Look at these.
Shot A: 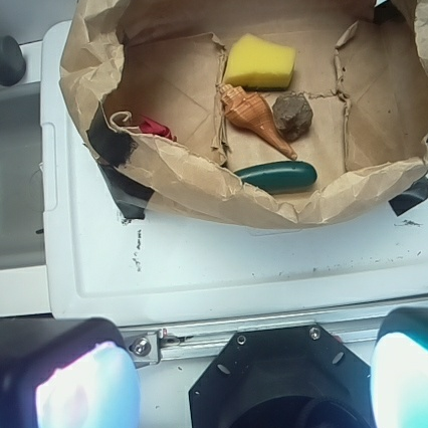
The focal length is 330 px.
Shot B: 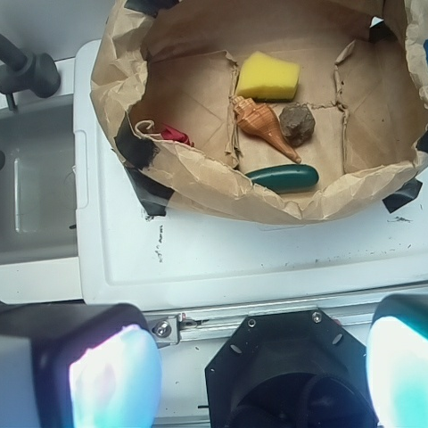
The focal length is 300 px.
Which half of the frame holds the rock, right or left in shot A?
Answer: right
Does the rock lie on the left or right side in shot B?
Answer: right
